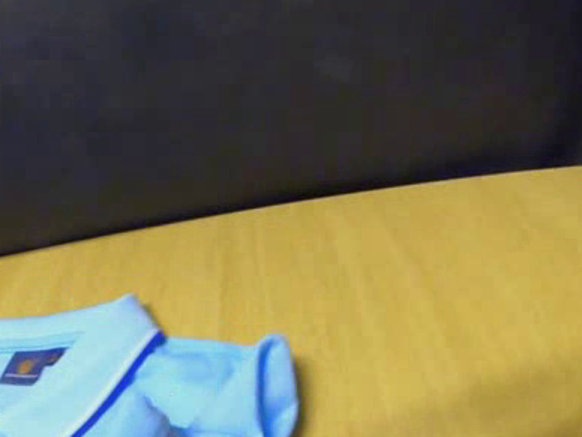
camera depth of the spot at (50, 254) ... 353 mm
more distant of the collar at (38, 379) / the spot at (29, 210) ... the spot at (29, 210)
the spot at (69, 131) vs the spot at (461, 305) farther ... the spot at (69, 131)
